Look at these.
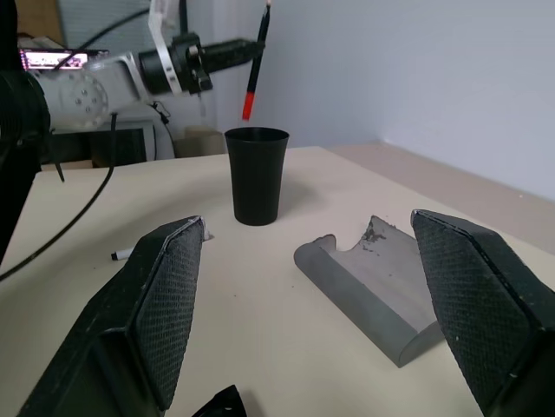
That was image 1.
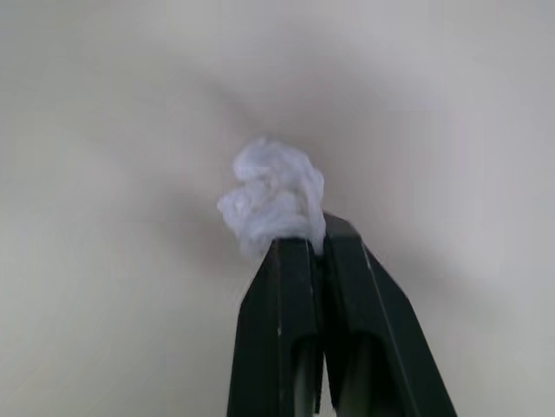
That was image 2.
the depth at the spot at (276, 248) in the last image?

2.8 inches

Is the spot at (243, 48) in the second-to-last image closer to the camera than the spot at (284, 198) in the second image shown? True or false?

false

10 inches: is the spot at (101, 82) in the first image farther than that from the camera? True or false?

true

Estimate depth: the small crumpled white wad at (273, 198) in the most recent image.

3.4 inches

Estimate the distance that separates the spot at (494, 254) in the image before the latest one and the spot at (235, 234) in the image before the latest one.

15.1 inches

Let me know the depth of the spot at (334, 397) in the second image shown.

2.7 inches

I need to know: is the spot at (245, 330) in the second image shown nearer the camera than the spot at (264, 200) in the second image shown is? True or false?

true

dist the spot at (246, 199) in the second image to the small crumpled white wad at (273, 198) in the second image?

0.3 inches

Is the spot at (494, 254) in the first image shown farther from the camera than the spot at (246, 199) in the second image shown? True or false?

false

